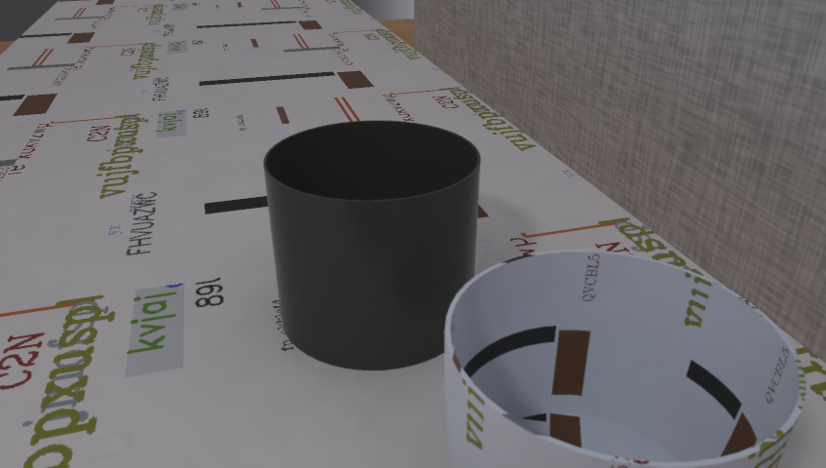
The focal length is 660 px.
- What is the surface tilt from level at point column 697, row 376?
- 85°
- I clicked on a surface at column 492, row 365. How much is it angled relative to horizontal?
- 84°
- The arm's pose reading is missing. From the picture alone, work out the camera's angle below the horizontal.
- 28°
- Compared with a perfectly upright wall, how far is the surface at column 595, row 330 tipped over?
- 5°
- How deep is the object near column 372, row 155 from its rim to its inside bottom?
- 3.7 inches
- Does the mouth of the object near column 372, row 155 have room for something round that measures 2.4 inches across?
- Yep
